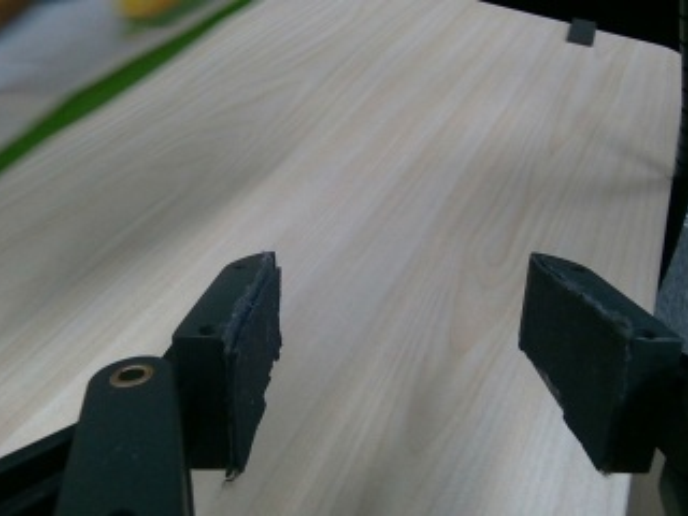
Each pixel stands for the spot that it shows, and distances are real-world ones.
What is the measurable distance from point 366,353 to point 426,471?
1.90 inches

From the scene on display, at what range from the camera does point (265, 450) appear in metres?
0.159

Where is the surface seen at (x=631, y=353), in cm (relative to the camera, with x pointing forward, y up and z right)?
(6.7, -1.4, 4.2)

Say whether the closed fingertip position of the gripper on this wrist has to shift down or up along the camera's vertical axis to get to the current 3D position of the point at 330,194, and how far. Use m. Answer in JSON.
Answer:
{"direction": "up", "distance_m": 0.040}

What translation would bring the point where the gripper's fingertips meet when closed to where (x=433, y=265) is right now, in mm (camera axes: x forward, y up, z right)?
(100, 4, 27)

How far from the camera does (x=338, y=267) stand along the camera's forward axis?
21.1cm

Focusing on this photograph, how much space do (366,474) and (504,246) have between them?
0.406 ft

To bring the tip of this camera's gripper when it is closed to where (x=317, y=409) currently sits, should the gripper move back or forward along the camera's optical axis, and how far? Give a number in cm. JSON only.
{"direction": "forward", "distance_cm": 5.5}

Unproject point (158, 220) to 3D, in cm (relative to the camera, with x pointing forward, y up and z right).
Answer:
(22.9, 1.8, -9.0)

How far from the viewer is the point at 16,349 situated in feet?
0.599

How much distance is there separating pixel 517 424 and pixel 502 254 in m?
0.082

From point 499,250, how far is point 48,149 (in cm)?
24.9

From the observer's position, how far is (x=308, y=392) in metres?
0.173

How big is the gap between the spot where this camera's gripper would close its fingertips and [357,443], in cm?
7.4

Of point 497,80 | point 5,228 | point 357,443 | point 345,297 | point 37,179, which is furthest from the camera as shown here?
point 497,80

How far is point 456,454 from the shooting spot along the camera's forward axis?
0.519 feet

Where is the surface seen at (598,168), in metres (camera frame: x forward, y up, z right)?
(0.262, 0.051, 0.146)

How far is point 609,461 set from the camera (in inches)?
2.81

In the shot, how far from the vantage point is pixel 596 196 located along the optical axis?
24.5 cm

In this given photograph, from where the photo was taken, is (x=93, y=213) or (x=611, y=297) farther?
(x=93, y=213)

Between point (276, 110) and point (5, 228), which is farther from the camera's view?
point (276, 110)

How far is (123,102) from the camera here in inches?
11.68

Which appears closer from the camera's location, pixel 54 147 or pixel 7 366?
pixel 7 366

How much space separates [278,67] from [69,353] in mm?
230

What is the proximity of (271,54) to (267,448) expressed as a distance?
27.8 centimetres

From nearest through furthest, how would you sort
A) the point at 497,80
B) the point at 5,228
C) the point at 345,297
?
the point at 345,297 < the point at 5,228 < the point at 497,80

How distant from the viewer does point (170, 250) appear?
216 mm
